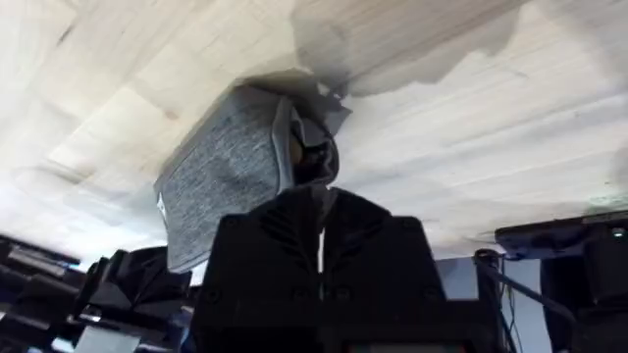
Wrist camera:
measured depth of the spot at pixel x=485, y=197 = 32.7 centimeters
measured depth of the spot at pixel x=321, y=169 = 23.8 centimeters
measured depth of the spot at pixel x=555, y=15 = 17.4 centimeters
measured depth of the spot at pixel x=497, y=55 = 19.8 centimeters
measured depth of the spot at pixel x=53, y=335 = 39.6 centimeters
measured depth of the spot at pixel x=165, y=309 = 40.3 centimeters
estimated depth of the spot at pixel x=338, y=135 = 27.9 centimeters
straight-line distance the spot at pixel x=497, y=55 to the spot at pixel x=53, y=335 = 50.3 centimeters
